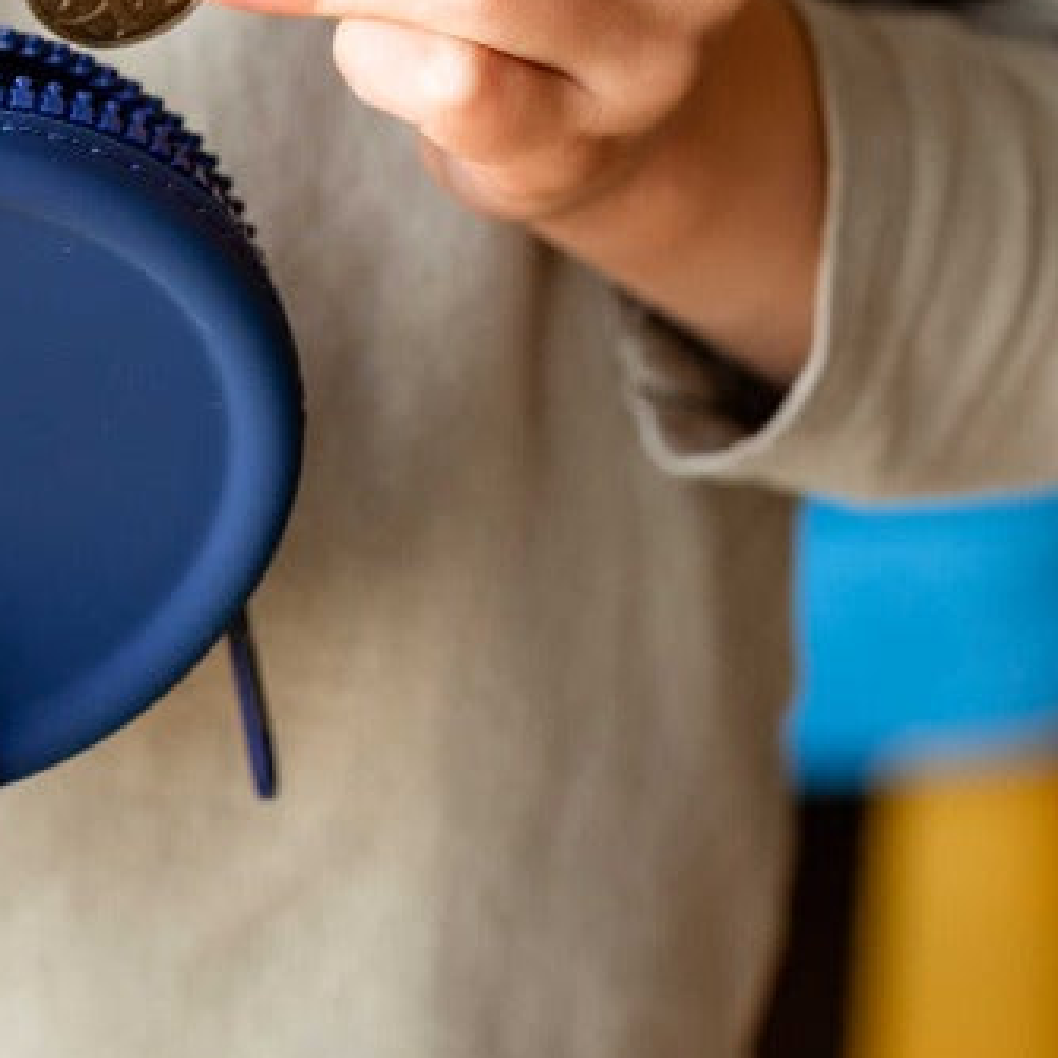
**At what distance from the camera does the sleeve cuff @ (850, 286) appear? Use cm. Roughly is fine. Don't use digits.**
Seventy-two centimetres

